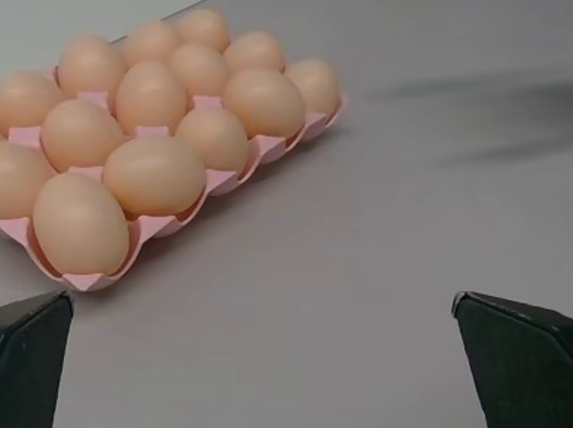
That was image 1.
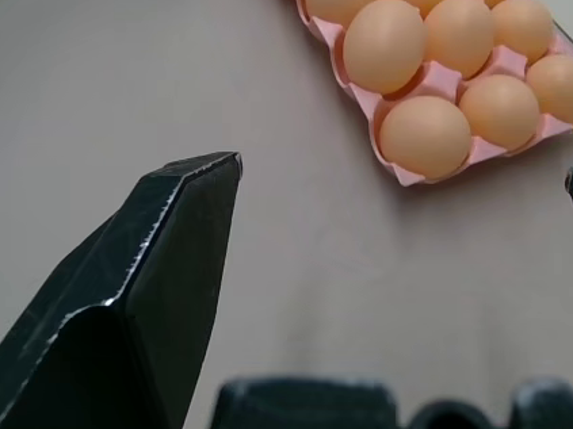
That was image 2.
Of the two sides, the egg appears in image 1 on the left.
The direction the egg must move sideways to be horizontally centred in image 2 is left.
